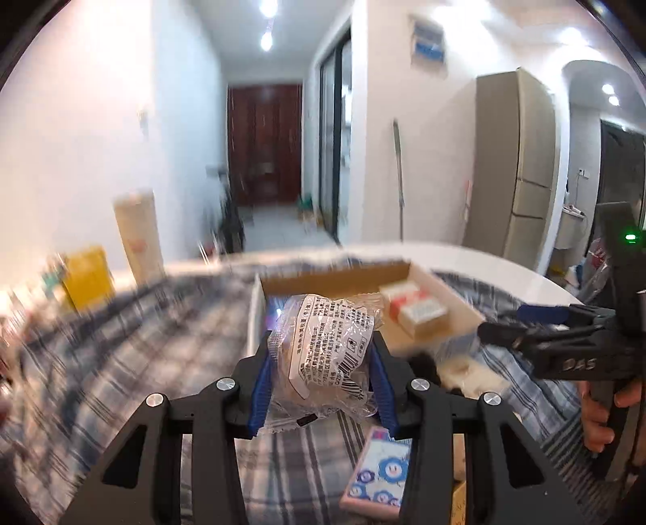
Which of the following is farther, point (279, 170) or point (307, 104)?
point (279, 170)

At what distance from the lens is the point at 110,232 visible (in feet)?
2.341

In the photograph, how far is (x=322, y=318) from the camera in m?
0.106

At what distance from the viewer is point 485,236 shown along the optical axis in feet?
5.254

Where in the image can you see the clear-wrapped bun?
(326,355)

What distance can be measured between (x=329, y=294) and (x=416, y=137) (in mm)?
1536

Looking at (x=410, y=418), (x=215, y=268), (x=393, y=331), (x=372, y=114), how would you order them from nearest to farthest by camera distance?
(x=410, y=418), (x=393, y=331), (x=215, y=268), (x=372, y=114)

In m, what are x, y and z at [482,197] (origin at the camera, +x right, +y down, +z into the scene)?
(1.233, -0.584, 1.568)

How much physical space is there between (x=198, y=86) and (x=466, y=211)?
2631 mm

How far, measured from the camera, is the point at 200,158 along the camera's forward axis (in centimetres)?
205.2

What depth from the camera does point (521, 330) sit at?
0.406ft

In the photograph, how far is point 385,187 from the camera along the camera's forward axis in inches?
60.11

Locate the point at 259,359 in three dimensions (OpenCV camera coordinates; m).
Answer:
(-0.024, 0.033, 0.089)

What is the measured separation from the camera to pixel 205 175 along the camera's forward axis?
2281 millimetres

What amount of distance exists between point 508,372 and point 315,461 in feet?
0.746

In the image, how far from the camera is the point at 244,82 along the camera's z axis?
2.992 metres

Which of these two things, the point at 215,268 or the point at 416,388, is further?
the point at 215,268

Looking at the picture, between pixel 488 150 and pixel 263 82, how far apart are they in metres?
3.508
